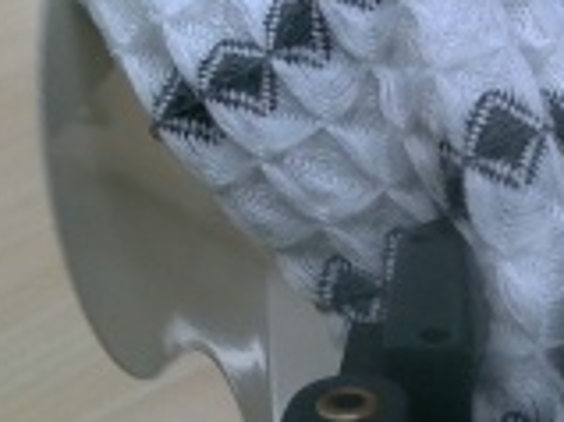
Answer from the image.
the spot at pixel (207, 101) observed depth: 10.2 cm.
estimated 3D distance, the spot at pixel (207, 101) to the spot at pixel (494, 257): 4.1 cm.
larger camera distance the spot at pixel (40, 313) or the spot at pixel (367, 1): The spot at pixel (40, 313).
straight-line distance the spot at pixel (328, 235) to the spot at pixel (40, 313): 21.0 cm.
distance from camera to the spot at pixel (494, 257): 8.9 cm.
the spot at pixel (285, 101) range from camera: 10.0 cm.
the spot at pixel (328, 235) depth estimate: 10.8 cm.
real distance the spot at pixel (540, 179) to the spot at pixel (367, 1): 3.1 cm.
